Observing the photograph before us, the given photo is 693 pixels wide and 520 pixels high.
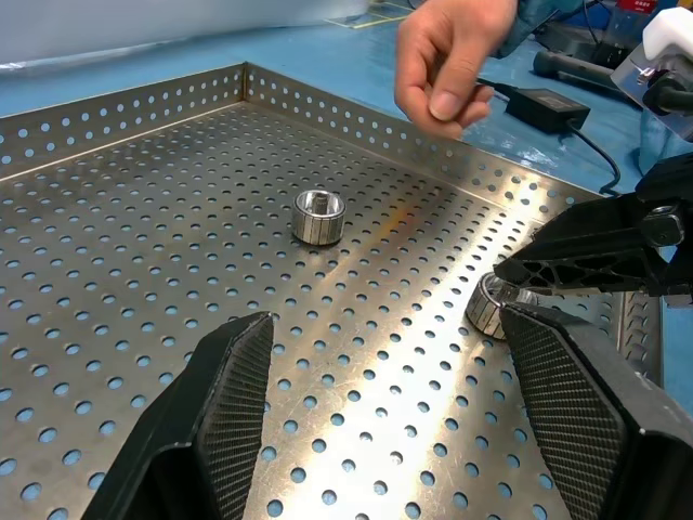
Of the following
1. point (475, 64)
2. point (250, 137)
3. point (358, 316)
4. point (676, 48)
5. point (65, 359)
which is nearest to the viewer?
point (676, 48)

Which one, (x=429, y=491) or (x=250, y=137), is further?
(x=250, y=137)

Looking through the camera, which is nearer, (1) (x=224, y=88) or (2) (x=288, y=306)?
(2) (x=288, y=306)

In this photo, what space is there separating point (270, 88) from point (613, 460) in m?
0.418

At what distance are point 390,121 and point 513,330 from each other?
0.300m

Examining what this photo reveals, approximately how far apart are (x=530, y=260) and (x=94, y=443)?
20.3 centimetres

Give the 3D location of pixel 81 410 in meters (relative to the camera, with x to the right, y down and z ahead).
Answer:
(-0.110, 0.059, 0.173)

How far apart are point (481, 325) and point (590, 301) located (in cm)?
8.9

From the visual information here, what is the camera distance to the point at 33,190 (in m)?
0.280

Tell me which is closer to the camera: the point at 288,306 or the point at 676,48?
the point at 676,48

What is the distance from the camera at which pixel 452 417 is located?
188mm

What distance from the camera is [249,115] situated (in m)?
0.406

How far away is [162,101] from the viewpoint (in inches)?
13.91

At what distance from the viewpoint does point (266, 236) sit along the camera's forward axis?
275mm

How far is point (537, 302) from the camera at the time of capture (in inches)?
9.39

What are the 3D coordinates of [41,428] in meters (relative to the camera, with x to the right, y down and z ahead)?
(-0.119, 0.063, 0.163)

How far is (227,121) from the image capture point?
1.276 feet

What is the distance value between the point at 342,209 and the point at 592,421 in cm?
21.4

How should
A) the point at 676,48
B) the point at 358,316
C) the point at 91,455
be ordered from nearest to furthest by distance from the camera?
1. the point at 676,48
2. the point at 91,455
3. the point at 358,316

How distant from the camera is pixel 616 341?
242mm

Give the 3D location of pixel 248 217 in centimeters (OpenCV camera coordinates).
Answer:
(-6.8, -3.3, 28.8)

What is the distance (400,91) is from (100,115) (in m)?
0.224

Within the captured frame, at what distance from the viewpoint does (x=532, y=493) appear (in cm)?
16.9
